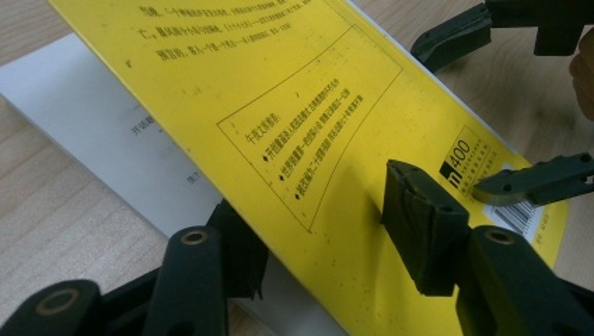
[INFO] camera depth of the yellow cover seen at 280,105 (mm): 101
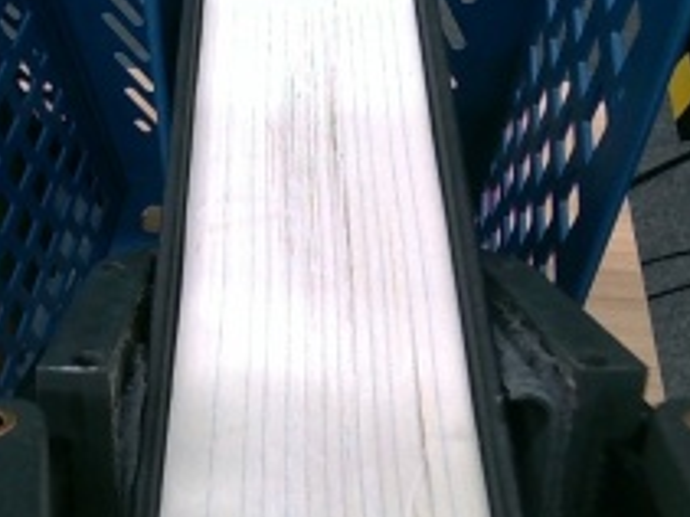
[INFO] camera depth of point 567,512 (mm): 79
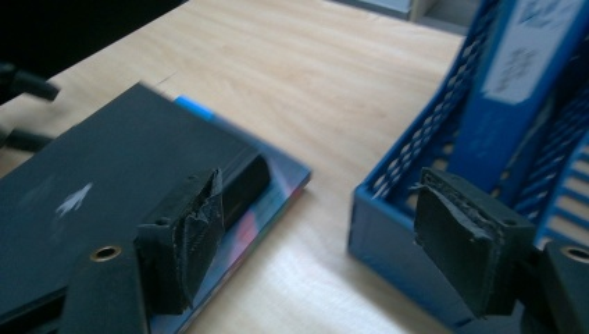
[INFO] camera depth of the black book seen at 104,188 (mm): 204
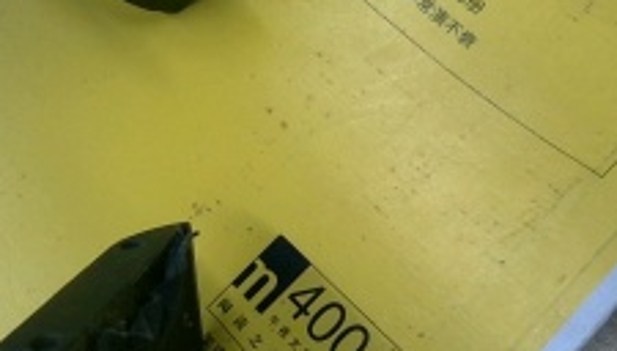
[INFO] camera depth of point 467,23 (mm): 116
